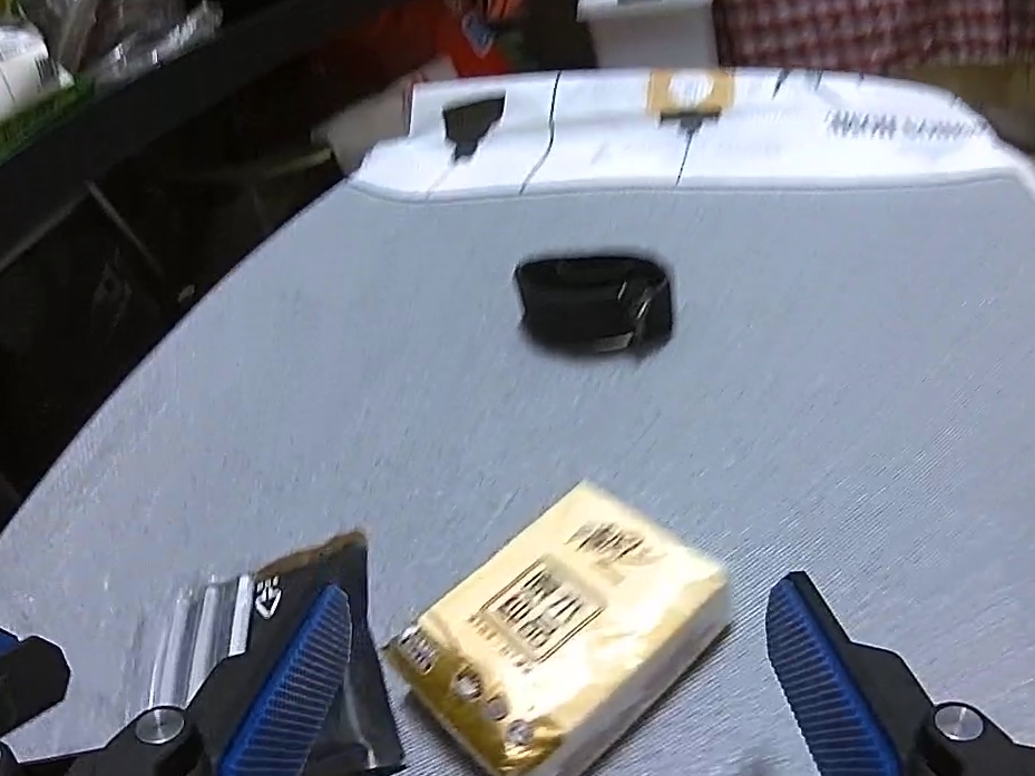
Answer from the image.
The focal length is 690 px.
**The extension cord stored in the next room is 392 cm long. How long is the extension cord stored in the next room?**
392 cm

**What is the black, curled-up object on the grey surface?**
It looks like a rolled-up black strap or band.

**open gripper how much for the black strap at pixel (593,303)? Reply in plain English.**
The physical width of the black strap at pixel (593,303) comes out to 1.7in.

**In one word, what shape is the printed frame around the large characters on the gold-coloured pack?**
Rectangle

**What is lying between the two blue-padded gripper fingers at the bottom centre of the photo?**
It is a pack of tissues in shiny wrapping.

